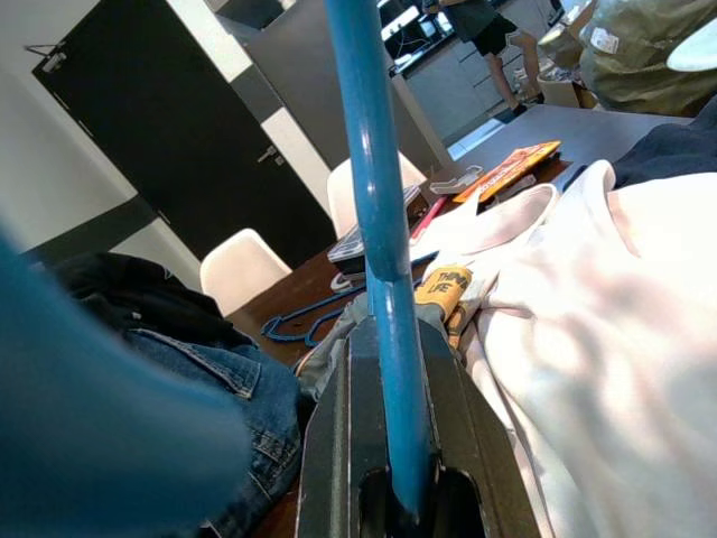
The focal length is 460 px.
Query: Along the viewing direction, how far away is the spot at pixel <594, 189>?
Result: 251 millimeters.
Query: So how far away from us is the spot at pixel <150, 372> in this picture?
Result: 82 millimeters.
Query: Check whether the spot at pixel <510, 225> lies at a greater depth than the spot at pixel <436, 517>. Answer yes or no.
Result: Yes.
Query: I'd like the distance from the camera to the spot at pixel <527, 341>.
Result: 229 millimeters.
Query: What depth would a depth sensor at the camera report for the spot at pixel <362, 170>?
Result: 62 millimeters.
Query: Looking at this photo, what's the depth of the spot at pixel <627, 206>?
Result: 231 millimeters.
